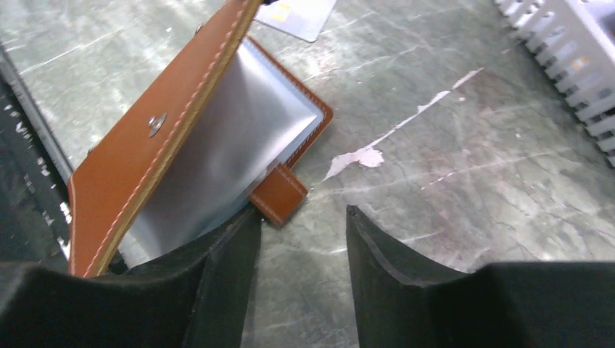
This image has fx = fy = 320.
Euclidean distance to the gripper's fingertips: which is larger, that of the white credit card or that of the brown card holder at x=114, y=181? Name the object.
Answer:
The white credit card
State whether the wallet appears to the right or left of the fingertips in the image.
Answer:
Left
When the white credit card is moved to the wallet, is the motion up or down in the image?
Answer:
Down
